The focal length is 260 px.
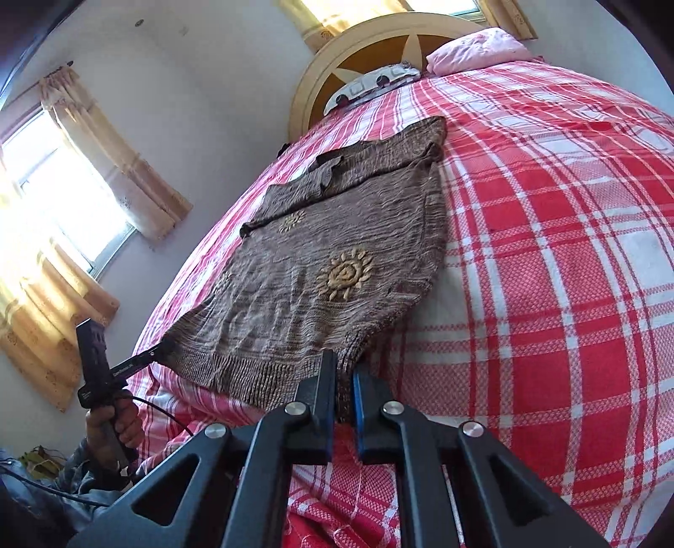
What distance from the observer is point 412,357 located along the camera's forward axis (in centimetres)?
14.9

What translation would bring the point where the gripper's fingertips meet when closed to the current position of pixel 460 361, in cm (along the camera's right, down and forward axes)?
(6.7, 0.4, 0.2)

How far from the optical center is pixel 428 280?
0.545ft

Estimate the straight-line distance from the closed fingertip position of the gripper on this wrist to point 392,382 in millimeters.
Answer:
40

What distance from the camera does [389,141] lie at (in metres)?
0.420

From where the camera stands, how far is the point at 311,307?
0.220 meters

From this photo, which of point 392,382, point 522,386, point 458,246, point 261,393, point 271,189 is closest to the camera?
point 522,386

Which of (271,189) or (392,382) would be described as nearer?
(392,382)

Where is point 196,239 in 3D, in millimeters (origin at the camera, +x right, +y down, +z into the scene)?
(-1009, -360, 1613)

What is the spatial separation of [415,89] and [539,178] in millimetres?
1032

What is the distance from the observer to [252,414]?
20.9cm

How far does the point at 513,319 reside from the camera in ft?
0.401

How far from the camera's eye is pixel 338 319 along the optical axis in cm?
19.7

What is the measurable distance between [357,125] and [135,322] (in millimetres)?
1549

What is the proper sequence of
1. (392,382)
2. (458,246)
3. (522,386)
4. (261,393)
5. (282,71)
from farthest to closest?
(282,71) → (261,393) → (458,246) → (392,382) → (522,386)

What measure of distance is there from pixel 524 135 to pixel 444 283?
240 mm

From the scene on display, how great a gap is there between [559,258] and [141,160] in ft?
6.532

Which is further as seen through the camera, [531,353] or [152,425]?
[152,425]

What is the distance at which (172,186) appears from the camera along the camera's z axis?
1461 millimetres

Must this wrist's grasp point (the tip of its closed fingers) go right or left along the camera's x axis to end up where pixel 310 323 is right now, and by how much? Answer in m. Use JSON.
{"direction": "left", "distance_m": 0.024}

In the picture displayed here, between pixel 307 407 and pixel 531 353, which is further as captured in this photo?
pixel 531 353

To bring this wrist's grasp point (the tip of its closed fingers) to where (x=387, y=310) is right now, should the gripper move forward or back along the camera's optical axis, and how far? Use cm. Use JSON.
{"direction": "forward", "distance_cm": 2.2}

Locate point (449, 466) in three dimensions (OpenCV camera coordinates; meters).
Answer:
(0.033, 0.053, 0.059)

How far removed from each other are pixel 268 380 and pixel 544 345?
20.0 centimetres

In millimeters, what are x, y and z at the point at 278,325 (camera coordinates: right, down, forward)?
(-57, 33, 238)

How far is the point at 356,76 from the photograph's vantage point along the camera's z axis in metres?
1.350
